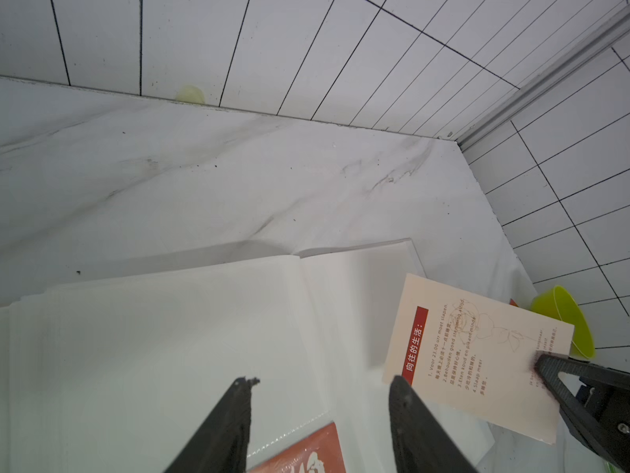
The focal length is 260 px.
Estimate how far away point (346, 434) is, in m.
0.210
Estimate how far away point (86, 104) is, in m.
0.214
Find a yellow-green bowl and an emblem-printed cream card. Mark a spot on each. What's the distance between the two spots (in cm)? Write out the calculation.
Yellow-green bowl: pixel (554, 304), depth ≈ 42.2 cm
Emblem-printed cream card: pixel (468, 342), depth ≈ 22.7 cm
Gap across the image ≈ 25.5 cm
Depth gap = 42.2 - 22.7 = 19.5 cm
Distance = √(gap across the image² + depth gap²) = √(25.5² + 19.5²) = 32.1 cm
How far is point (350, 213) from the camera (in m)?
0.328
